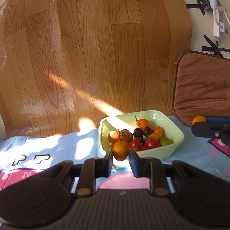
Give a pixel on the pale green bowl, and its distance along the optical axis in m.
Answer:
[174, 131], 0.275 m

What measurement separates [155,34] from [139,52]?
0.255 ft

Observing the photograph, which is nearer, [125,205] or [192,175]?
[125,205]

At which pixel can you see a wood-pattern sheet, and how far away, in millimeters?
(93, 61), 362 millimeters

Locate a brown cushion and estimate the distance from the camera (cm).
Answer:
[202,87], 42.7 cm

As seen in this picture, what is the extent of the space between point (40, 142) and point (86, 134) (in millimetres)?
159

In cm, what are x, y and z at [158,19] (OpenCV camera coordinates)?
(12.6, -29.2, 30.5)

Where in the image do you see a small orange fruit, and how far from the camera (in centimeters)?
[119,151], 14.1 centimeters

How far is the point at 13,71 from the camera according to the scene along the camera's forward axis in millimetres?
337

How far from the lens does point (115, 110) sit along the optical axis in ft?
1.49

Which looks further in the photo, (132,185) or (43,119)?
(43,119)

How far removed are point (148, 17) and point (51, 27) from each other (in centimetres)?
28.7

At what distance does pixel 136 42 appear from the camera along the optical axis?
34.0 centimetres

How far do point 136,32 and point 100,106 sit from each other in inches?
10.40

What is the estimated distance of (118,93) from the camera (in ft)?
1.40

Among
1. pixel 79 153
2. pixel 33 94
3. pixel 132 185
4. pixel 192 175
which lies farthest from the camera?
pixel 33 94

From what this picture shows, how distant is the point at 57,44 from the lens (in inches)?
12.85

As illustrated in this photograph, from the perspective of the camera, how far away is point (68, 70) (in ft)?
1.21

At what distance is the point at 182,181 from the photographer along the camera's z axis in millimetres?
62

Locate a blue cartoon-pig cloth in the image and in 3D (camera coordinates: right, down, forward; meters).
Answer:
(31,150), at (-0.260, 0.105, 0.339)

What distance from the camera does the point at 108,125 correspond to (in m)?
0.37

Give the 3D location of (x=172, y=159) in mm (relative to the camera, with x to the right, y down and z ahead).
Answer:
(122, 95, 253)
